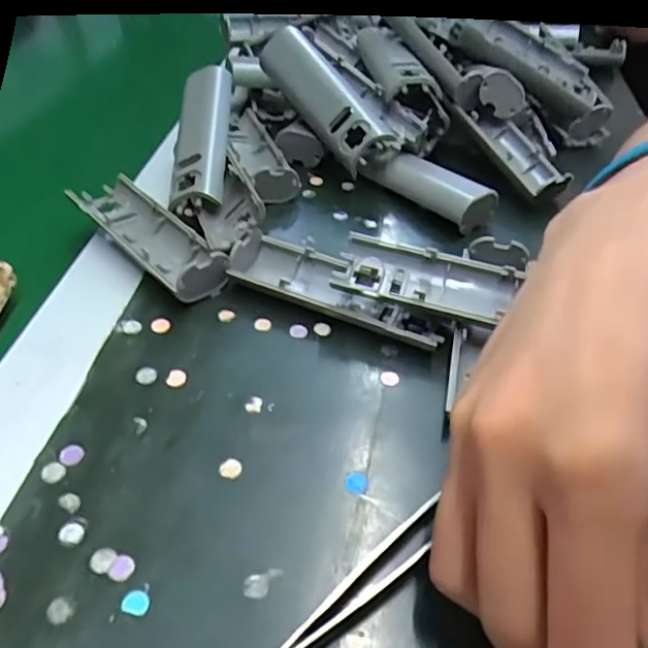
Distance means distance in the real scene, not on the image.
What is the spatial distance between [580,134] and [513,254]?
166 mm

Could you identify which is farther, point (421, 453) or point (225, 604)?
point (421, 453)

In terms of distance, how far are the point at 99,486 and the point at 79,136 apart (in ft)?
2.129

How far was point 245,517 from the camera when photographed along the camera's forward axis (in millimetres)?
201

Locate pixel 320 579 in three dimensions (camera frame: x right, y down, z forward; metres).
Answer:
(-0.001, 0.083, 0.186)

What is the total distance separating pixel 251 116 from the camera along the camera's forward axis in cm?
39.3

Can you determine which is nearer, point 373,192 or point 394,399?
point 394,399

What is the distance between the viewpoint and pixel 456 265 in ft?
0.861

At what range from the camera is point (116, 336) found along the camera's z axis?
0.256 m

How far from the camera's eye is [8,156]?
2.509 ft

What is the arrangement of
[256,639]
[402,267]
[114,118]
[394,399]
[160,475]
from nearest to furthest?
[256,639] < [160,475] < [394,399] < [402,267] < [114,118]

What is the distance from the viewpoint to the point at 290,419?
230mm

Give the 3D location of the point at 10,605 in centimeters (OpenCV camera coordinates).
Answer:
(-9.7, 8.7, 17.7)

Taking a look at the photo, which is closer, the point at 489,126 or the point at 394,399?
the point at 394,399

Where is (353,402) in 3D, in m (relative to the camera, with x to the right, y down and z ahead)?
(0.012, 0.033, 0.236)

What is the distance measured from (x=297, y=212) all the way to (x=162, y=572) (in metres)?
0.210

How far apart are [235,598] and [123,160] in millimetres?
672

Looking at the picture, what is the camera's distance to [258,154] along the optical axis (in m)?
0.359

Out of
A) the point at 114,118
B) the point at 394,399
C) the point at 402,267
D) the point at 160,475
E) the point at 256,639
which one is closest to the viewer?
the point at 256,639

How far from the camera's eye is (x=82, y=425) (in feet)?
0.731

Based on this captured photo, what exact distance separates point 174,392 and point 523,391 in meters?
0.148

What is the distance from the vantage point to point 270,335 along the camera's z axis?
26.3 centimetres

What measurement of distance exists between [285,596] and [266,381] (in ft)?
0.283
